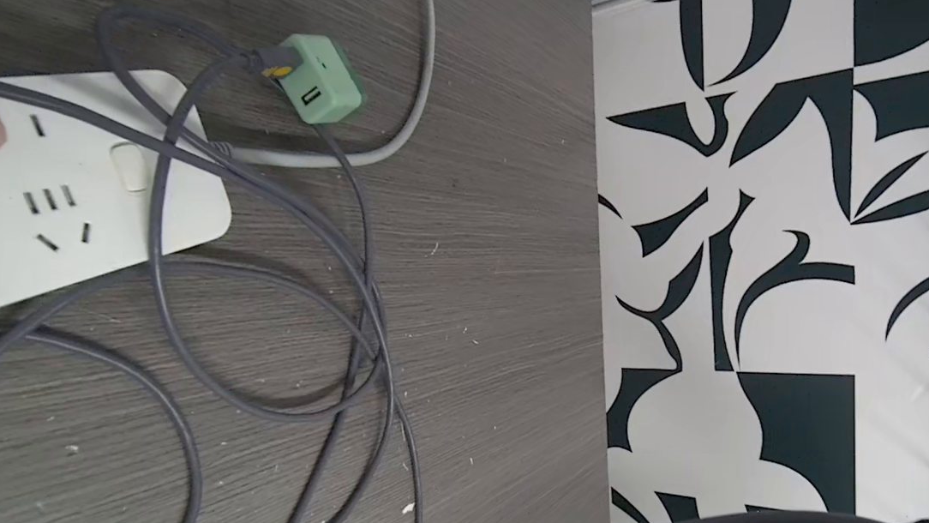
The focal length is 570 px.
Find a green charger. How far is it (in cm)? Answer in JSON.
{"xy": [325, 91], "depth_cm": 32.7}
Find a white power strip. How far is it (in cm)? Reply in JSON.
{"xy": [5, 248], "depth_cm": 20.9}
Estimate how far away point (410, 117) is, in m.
0.439
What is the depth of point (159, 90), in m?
0.256
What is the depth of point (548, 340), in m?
0.637
